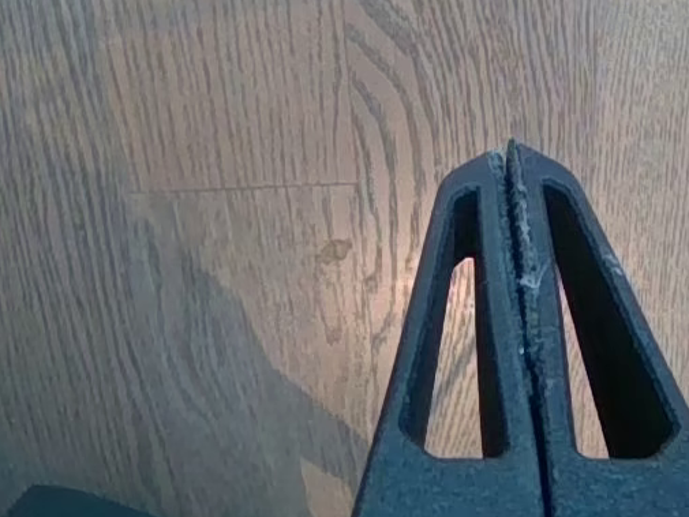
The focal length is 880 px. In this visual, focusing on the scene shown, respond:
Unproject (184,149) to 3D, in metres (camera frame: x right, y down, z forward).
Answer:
(-0.084, -0.058, 0.475)

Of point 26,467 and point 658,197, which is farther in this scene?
point 26,467

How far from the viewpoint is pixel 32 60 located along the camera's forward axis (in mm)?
462

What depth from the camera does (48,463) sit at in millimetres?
581

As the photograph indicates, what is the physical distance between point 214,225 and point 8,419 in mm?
193

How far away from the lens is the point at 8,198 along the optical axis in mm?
499

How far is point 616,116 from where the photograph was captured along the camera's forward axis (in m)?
0.438

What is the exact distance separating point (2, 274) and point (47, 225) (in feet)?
0.145

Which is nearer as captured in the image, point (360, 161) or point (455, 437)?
point (360, 161)

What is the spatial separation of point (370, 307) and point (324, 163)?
90mm

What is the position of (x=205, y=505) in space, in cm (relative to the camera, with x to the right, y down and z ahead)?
(-8.8, 15.9, 58.3)

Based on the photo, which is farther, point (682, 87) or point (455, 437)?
point (455, 437)

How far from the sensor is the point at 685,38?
1.365ft

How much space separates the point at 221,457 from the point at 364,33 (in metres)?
0.283

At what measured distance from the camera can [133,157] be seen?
0.480 metres

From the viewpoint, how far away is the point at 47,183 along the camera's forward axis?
49.2 cm

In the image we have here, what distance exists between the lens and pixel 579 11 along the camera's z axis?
41.8 centimetres

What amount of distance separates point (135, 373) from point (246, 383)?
0.217 feet

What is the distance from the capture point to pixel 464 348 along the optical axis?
1.670 feet

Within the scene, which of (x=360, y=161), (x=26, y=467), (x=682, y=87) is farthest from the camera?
(x=26, y=467)

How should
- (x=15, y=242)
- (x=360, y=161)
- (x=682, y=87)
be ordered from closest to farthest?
(x=682, y=87) < (x=360, y=161) < (x=15, y=242)

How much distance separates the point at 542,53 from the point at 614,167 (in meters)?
0.073

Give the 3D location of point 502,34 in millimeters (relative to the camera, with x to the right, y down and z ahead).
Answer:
(79, -111, 427)
